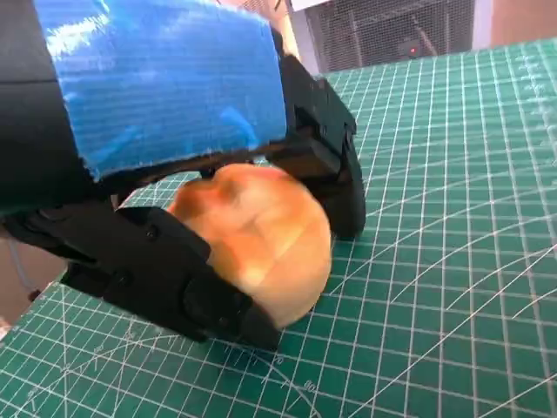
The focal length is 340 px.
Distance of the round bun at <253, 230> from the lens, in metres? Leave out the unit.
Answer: 0.116
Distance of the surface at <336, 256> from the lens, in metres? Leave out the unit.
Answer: 0.161
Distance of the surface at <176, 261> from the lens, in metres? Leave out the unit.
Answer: 0.084
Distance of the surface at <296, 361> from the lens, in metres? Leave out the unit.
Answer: 0.129
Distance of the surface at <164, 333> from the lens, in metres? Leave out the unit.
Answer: 0.157
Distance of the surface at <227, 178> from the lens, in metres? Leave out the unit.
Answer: 0.119
